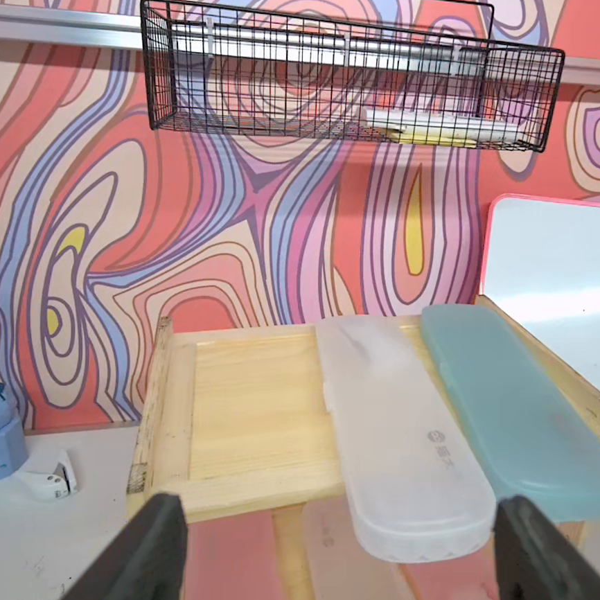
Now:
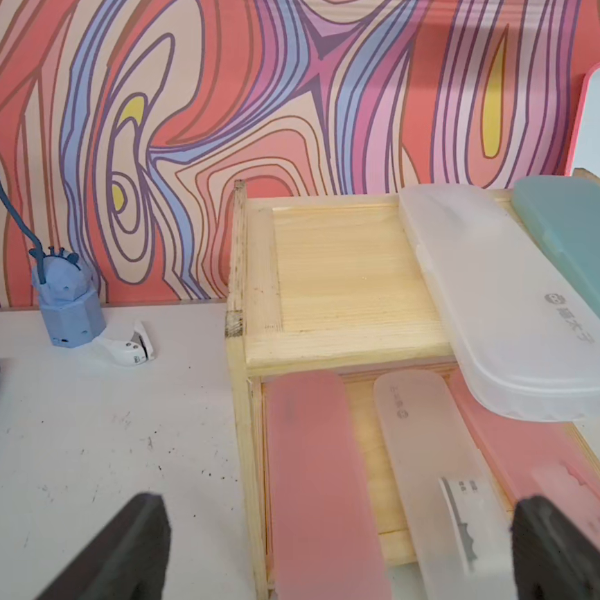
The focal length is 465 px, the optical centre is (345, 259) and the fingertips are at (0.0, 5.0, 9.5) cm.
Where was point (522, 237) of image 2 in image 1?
[419, 370]
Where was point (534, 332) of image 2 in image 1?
[413, 474]
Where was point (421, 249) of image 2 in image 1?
[327, 386]
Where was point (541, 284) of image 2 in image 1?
[427, 421]
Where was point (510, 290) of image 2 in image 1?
[398, 430]
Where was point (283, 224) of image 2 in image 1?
[205, 360]
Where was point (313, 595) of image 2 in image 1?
out of view
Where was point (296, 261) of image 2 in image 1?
[212, 400]
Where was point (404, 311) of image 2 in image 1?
[308, 450]
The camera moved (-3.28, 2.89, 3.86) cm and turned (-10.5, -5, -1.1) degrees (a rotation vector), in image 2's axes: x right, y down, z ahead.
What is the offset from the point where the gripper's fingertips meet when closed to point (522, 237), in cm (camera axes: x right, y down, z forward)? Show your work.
In image 1: (419, 370)
Lens distortion: small
Without the rotation = (419, 370) rotated by (10.5, 5, 1.1) degrees = (458, 286)
Disparity in x = 458 - 522 = -64 px
Pixels from centre = 458 - 345 = 113 px
Depth = (focal length * move right - pixels from centre * move ahead) / disparity = (465 * (-3.28) - 113 * 3.86) / (-64) = (-1525.2 - 436.18) / (-64) = -1961.38 / (-64) = 30.6 cm
Right of the camera = (x - centre x) * depth / focal length = (522 - 345) * 30.6 / 465 = 11.6 cm
Down from the camera = (y - centre y) * depth / focal length = (237 - 259) * 30.6 / 465 = -1.4 cm
From the fingertips = (right, down, depth) - fingertips = (11.6, -1.4, 30.6) - (0.0, 5.0, 9.5) = (11.6, -6.4, 21.1) cm
Between the fingers? no
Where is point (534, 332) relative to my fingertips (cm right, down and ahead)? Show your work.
In image 1: (413, 474)
Lens distortion: small
Without the rotation = (413, 474) rotated by (10.5, 5, 1.1) degrees = (446, 382)
Disparity in x = 446 - 534 = -88 px
Pixels from centre = 446 - 345 = 101 px
Depth = (focal length * move right - pixels from centre * move ahead) / disparity = (465 * (-3.28) - 101 * 3.86) / (-88) = (-1525.2 - 389.86) / (-88) = -1915.06 / (-88) = 21.8 cm
Right of the camera: about 8.8 cm
Down from the camera: about 3.2 cm
From the fingertips = (right, down, depth) - fingertips = (8.8, 3.2, 21.8) - (0.0, 5.0, 9.5) = (8.8, -1.8, 12.3) cm
Between the fingers? no
